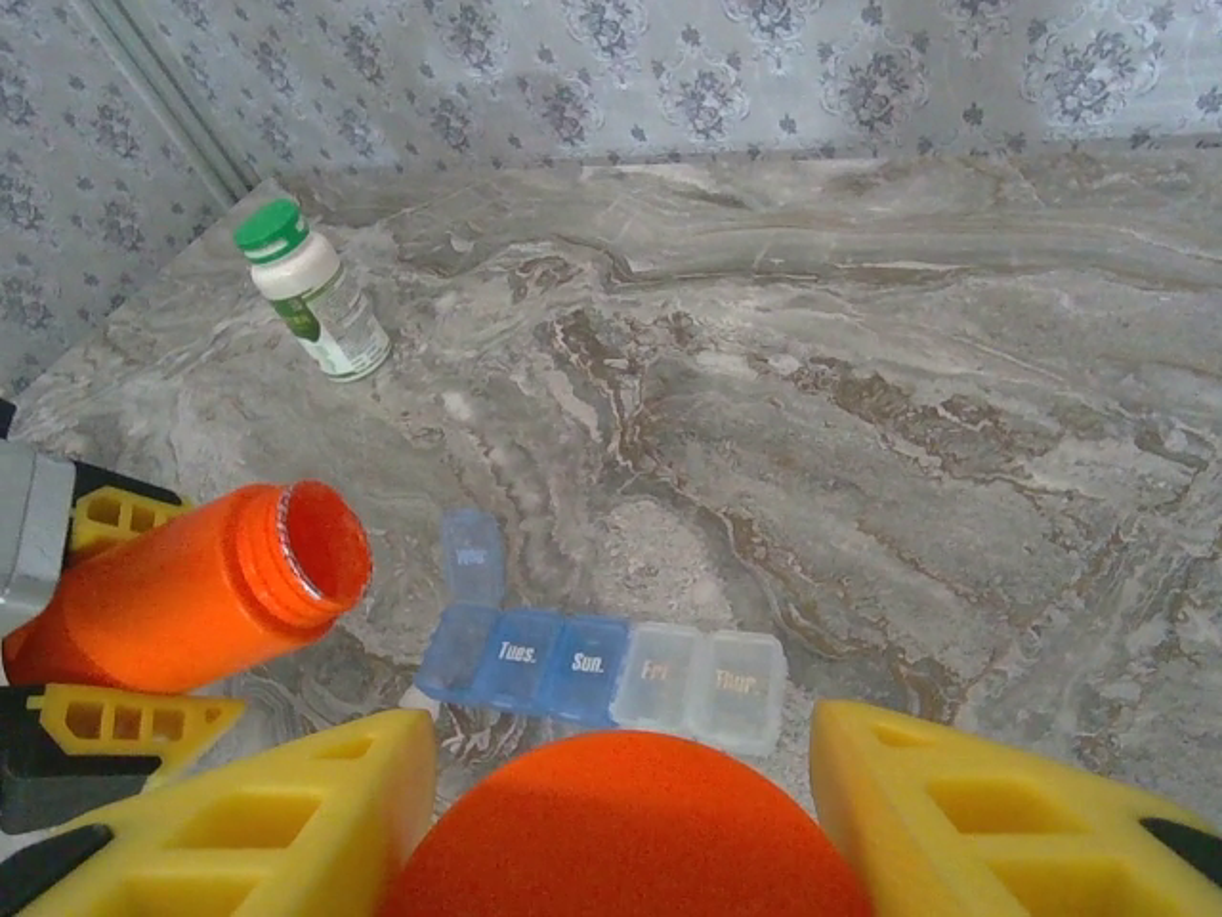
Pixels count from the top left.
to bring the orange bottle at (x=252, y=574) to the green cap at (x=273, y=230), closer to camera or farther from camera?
Farther
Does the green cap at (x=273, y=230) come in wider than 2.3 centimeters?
Yes
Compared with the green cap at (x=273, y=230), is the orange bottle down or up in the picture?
Down
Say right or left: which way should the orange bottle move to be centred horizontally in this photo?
Right
